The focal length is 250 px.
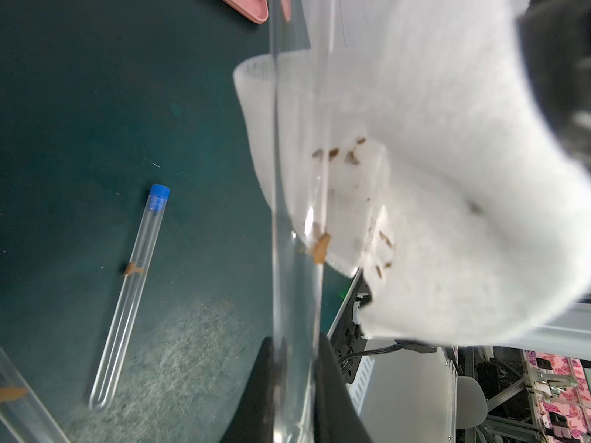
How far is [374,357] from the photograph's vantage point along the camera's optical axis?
44.4cm

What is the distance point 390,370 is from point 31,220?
54.7 cm

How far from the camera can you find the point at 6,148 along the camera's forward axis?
159 millimetres

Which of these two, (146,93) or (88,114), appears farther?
(146,93)

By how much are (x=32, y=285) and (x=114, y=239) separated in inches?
2.04

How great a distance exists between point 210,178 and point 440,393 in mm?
754

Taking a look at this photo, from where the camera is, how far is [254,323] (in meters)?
0.276

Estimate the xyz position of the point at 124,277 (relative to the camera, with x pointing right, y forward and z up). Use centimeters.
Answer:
(-13.5, 19.5, -4.1)

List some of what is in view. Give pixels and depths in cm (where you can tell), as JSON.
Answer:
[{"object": "blue-capped test tube", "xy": [294, 291]}, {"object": "counter", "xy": [54, 114], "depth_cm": 18.0}]

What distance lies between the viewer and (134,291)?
19.8 cm

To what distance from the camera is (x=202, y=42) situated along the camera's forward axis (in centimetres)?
29.7

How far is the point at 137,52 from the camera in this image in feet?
0.771

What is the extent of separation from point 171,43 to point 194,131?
0.095 meters

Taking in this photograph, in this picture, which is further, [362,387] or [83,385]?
[362,387]

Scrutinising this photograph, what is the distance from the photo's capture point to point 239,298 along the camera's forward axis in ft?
0.880

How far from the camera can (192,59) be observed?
0.281 metres

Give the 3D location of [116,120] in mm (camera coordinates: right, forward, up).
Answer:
(-156, 210, 82)

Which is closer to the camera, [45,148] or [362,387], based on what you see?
[45,148]
